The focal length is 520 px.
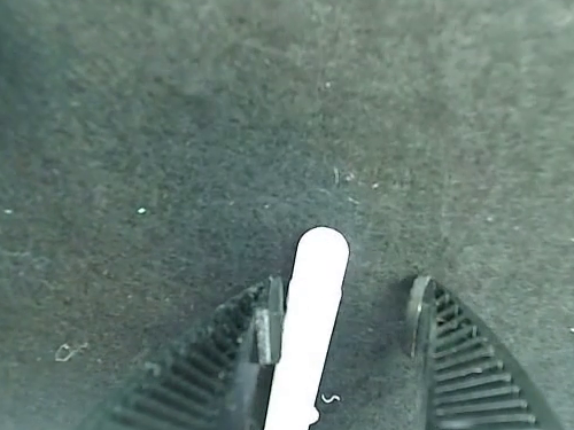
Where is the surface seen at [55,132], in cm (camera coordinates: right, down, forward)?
(-4.9, -1.7, 11.4)

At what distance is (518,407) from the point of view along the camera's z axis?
87mm

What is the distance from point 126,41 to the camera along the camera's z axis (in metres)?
0.103

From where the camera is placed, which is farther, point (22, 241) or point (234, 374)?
point (22, 241)

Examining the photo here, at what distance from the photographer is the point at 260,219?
0.121m

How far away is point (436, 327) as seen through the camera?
0.109m

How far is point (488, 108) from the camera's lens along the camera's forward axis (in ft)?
0.341

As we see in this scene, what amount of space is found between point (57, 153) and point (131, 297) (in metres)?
0.041

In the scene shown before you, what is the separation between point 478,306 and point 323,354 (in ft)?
0.138

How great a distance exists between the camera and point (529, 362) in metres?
0.137

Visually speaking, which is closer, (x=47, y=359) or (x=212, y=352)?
(x=212, y=352)

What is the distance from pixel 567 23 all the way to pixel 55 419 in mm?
171

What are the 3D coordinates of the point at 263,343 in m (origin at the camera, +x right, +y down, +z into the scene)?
(-0.005, 0.030, 0.121)

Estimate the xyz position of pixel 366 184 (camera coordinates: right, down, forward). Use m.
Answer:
(0.018, -0.007, 0.115)

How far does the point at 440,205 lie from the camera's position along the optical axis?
4.57 inches

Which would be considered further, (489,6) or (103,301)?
(103,301)

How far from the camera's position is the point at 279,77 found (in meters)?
0.104

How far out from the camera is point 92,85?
10.8 centimetres

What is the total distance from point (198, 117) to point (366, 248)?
4.9 centimetres

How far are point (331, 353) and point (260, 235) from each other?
4.1 cm
